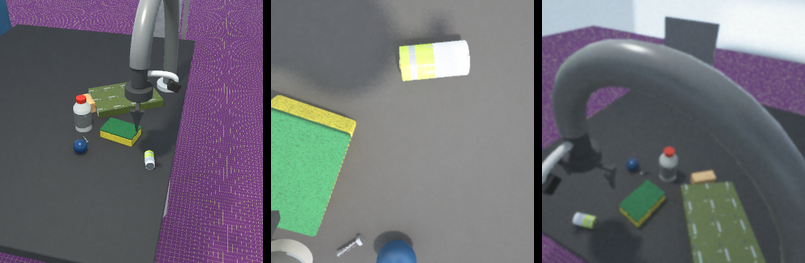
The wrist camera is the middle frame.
To point right at the bolt, I need to shift 2.3 inches left and 6.0 inches down.
The planar move that aligns the end effector with the battery is 0.7 inches right and 1.5 inches up.
The displacement from the fingertips to the ball in the end-effector frame is 0.5 inches left, 5.8 inches down and 4.0 inches forward.
In camera coordinates, the bolt has a depth of 11.2 inches.
